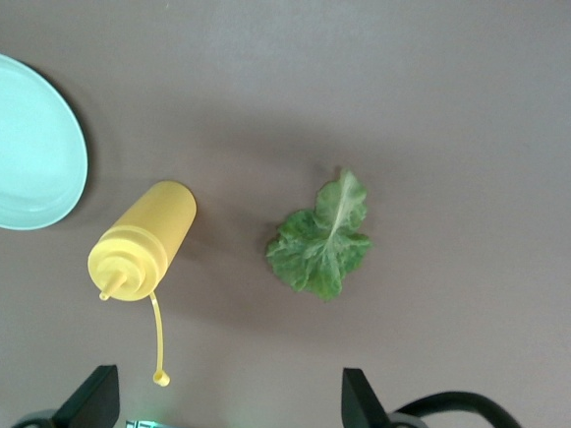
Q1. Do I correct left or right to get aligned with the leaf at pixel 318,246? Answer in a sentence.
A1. Relative to the end effector, the leaf at pixel 318,246 falls on the right.

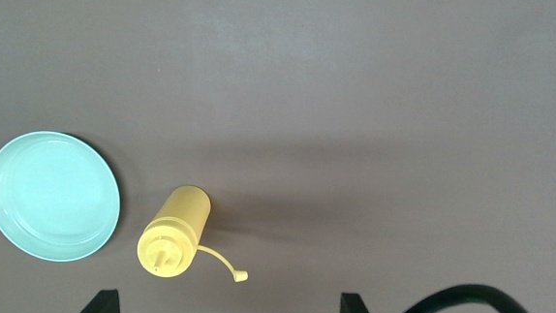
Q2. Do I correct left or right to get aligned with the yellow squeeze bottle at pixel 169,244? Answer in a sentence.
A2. Relative to the end effector, the yellow squeeze bottle at pixel 169,244 falls on the left.

